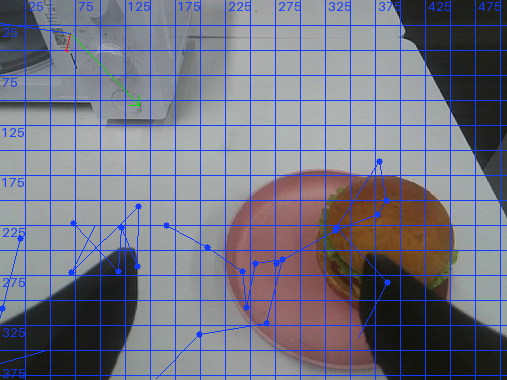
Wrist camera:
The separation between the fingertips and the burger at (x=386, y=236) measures 8.3 inches.
